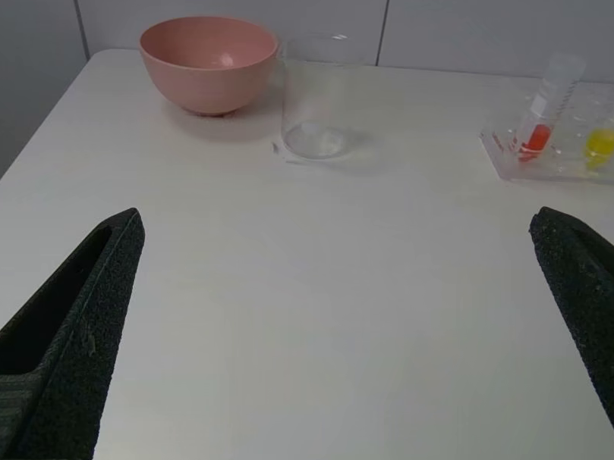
**How far from the camera would you say the surface at (362, 127) is?
[1] 196.3 cm
[2] 103.8 cm
[3] 371.2 cm
[4] 54.9 cm**
[4]

**What's the depth to the red tube at pixel (542, 112)?
[1] 48.4 cm
[2] 32.3 cm**
[1]

**How far into the scene is the surface at (555, 156), counting from the camera?
[1] 177.5 cm
[2] 52.0 cm
[3] 96.1 cm**
[2]

**Identify the one closer to the camera: the surface at (411, 173) or the surface at (395, 356).
[1] the surface at (411, 173)
[2] the surface at (395, 356)**
[2]

